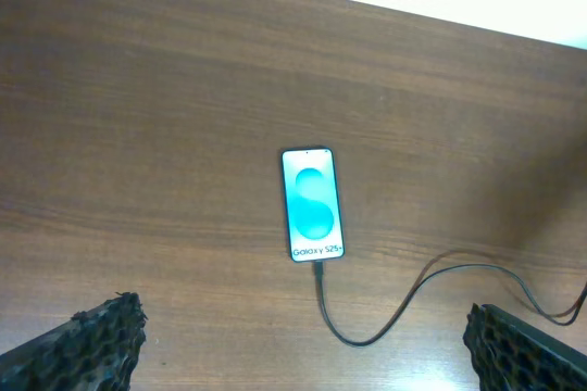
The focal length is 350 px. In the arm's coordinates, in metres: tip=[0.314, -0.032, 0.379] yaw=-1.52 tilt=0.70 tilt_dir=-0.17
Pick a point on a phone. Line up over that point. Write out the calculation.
Phone: pixel (314, 222)
Spot straight below the gripper: (257, 284)
Offset right in the picture: about 0.075 m
Offset up in the picture: about 0.085 m
Picture right, in the arm's axes = (cos(yaw), sin(yaw)) = (cos(-1.52), sin(-1.52)) = (0.051, -0.999)
Picture up, in the arm's axes = (-sin(yaw), cos(yaw)) = (0.999, 0.051)
Move = offset right * picture right + offset up * picture up = 0.075 * (0.051, -0.999) + 0.085 * (0.999, 0.051) = (0.089, -0.071) m
Goal = tip + move = (0.314, -0.032) + (0.089, -0.071) = (0.403, -0.103) m
Distance to move = sqrt(0.089^2 + (-0.071)^2) = 0.114 m
Already lined up (within 0.02 m)? 0.114 >= 0.02, so no
